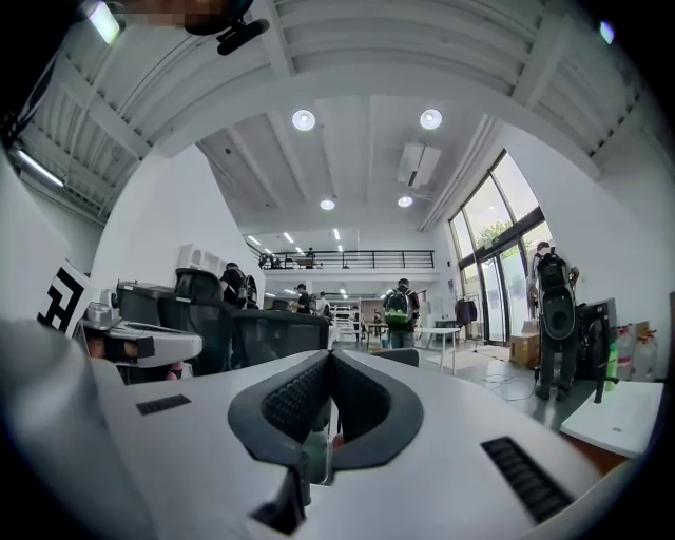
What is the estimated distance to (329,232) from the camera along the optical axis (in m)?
5.79

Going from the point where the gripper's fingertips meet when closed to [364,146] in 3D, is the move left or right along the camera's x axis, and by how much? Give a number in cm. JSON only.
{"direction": "right", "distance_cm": 77.4}

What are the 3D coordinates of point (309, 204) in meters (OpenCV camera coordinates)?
(-0.984, -2.519, 5.678)

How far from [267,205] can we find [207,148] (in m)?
2.78

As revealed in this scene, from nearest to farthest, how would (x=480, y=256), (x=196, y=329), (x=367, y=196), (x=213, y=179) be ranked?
(x=196, y=329) → (x=213, y=179) → (x=480, y=256) → (x=367, y=196)

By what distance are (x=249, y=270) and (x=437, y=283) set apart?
5721mm

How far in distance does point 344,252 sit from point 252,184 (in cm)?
395.2

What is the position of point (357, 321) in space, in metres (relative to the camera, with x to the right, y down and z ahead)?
(0.738, 1.741, 5.430)

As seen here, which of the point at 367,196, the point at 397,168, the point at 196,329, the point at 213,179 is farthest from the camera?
the point at 367,196

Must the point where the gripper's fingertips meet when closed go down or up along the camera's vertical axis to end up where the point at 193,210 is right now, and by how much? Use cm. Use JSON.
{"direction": "up", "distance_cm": 102.7}

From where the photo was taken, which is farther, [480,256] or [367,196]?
[367,196]

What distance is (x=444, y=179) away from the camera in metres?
3.87

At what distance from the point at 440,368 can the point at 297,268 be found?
203.07 inches

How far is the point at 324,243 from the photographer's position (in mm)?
6084

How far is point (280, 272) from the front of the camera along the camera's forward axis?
574.4 centimetres

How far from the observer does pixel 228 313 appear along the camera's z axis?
668 mm

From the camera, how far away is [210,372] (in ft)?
2.19

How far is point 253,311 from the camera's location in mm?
639

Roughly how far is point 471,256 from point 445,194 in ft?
6.40

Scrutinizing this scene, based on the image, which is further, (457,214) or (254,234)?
(254,234)

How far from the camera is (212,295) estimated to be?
2.296ft

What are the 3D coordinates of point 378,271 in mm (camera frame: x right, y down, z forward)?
(1433, 6, 5328)

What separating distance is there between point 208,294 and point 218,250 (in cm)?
242.6

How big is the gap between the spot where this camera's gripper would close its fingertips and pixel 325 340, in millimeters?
590

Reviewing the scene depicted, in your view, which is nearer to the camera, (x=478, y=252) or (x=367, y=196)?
(x=478, y=252)

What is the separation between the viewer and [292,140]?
3.50m

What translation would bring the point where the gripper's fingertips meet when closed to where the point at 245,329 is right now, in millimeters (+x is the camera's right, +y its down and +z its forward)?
(-409, 215, 549)
